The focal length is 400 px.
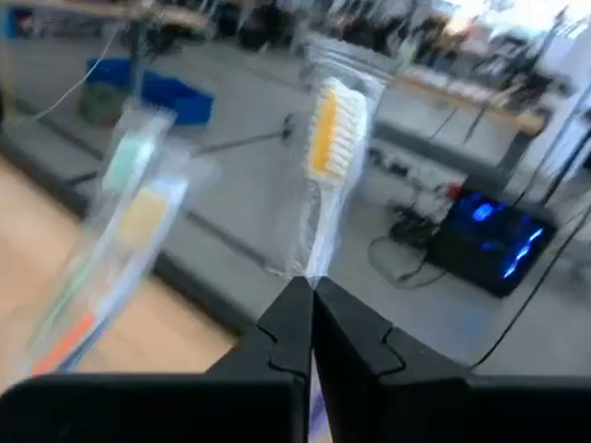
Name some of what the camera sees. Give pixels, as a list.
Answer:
- wrapped toothbrush (326, 123)

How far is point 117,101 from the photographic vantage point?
2713mm

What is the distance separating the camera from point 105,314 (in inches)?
6.80

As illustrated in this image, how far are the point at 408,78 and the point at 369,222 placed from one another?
0.87 meters

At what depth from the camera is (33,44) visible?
373.3 centimetres

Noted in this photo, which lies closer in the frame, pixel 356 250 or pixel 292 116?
pixel 356 250

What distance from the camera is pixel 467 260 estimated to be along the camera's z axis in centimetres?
218.5

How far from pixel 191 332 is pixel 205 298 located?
0.105 ft

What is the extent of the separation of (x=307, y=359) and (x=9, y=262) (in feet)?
1.16

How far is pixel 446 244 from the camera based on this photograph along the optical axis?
222.1cm

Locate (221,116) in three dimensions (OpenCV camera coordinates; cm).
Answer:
(-66.2, -92.9, 347.7)

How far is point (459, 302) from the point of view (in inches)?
79.37

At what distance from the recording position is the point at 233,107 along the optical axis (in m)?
3.76

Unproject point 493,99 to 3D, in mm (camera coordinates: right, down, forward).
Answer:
(1106, -689, 2300)

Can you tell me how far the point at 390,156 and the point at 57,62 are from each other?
3.17 metres

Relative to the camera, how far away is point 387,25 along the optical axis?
254.4cm

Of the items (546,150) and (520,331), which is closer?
(520,331)

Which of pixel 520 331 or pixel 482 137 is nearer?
pixel 520 331
